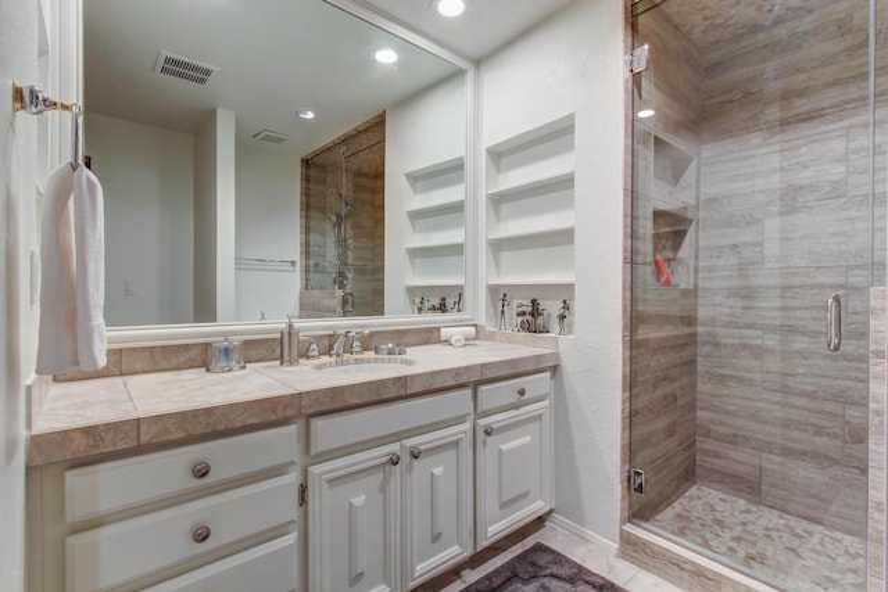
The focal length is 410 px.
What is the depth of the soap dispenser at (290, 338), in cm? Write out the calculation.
Edge pixels: (289, 315), (289, 366)
Actual size ~ 20.0 cm
Size in the image = 366 - 315 = 51 px
Depth = focal length * actual size / size in the image = 410 * 20.0 / 51 = 160.8 cm
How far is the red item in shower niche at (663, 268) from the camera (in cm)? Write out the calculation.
Edge pixels: (656, 253), (667, 286)
Actual size ~ 17.9 cm
Size in the image = sqrt((667 - 656)**2 + (286 - 253)**2) = 35 px
Depth = focal length * actual size / size in the image = 410 * 17.9 / 35 = 209.7 cm
